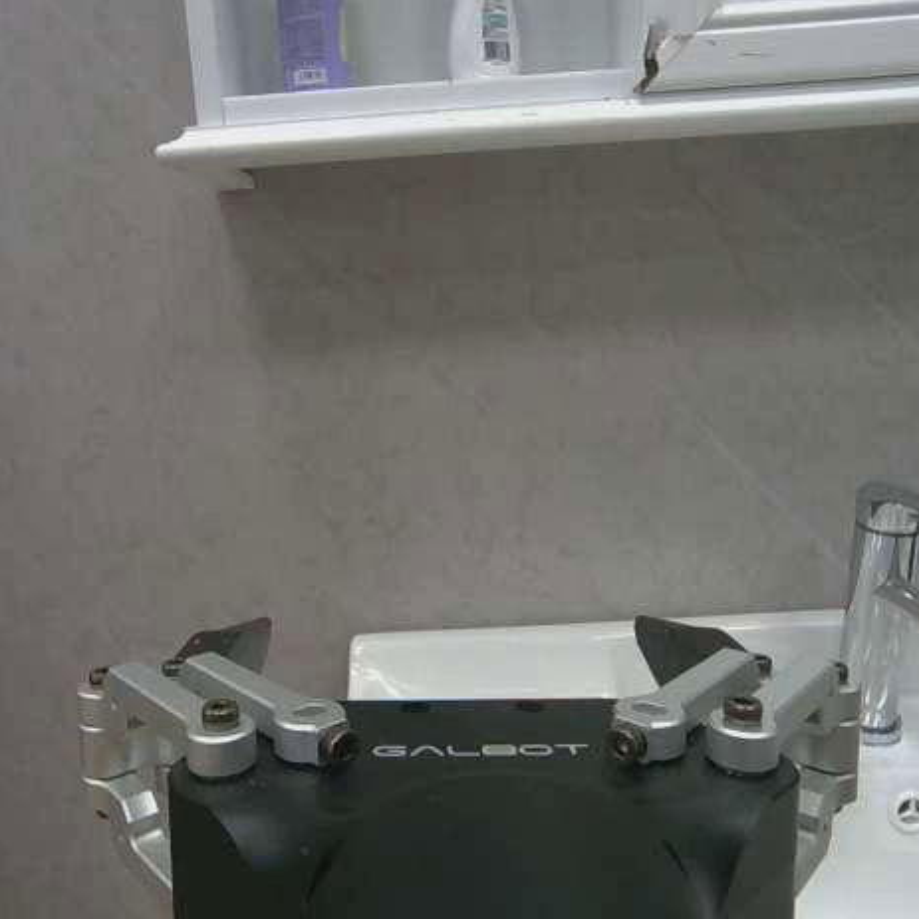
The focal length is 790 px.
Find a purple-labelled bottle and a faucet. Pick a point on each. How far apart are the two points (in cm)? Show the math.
Purple-labelled bottle: pixel (302, 4), depth ≈ 50.6 cm
Faucet: pixel (884, 600), depth ≈ 54.7 cm
Offset in the image plane ≈ 56.4 cm
Depth offset = 54.7 - 50.6 = 4.1 cm
Straight-line distance = √(offset in the image plane² + depth offset²) = √(56.4² + 4.1²) = 56.5 cm
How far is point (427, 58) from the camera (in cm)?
57.4
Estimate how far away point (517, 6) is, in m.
0.57
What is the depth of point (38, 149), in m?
0.60
